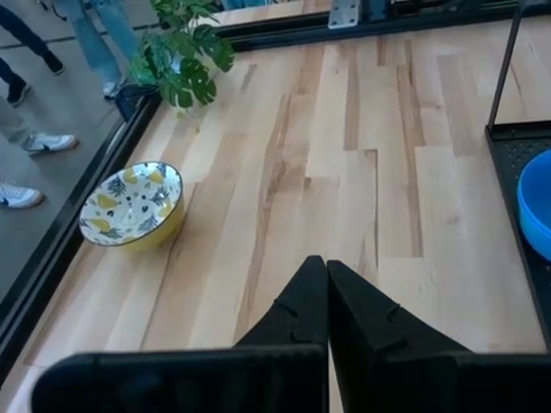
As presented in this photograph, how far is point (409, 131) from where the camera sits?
0.463m

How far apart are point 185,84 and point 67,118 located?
2204 millimetres

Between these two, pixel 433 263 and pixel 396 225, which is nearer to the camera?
pixel 433 263

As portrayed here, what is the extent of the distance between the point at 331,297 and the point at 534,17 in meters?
0.682

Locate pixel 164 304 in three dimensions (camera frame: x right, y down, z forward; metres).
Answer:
(-0.114, 0.102, 0.391)

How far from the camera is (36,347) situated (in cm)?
39.7

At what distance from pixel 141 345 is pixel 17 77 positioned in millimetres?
3019

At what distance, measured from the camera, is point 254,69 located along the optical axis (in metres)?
0.640

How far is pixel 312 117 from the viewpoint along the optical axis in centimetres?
52.4

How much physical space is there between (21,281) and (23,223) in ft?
1.203

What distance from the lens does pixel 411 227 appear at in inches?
14.79

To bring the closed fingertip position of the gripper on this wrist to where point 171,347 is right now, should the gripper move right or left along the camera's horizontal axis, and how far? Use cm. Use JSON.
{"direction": "left", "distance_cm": 11.5}

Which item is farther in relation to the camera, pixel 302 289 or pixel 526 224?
pixel 526 224

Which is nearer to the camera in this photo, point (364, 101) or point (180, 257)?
point (180, 257)

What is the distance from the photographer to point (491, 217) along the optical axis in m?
0.360

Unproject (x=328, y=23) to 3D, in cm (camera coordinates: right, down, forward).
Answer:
(9.6, -32.8, 66.2)

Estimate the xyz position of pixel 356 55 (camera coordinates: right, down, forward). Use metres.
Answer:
(0.132, -0.245, 0.597)

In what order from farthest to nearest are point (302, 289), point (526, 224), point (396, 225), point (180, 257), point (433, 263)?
point (180, 257) > point (396, 225) > point (433, 263) > point (526, 224) > point (302, 289)

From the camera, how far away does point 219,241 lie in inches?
16.77

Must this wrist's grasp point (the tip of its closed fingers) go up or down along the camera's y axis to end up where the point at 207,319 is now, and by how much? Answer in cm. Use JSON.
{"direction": "down", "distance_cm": 9.1}

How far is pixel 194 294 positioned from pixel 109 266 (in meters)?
0.122

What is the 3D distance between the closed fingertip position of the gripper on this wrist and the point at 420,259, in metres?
0.275

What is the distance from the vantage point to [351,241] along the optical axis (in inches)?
15.09

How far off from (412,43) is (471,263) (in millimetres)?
401

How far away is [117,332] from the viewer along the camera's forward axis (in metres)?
0.384

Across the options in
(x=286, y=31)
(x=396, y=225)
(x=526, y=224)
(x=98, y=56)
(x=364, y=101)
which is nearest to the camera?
(x=526, y=224)

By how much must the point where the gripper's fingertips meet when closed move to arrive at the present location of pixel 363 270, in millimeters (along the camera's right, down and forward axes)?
(70, 42, 251)
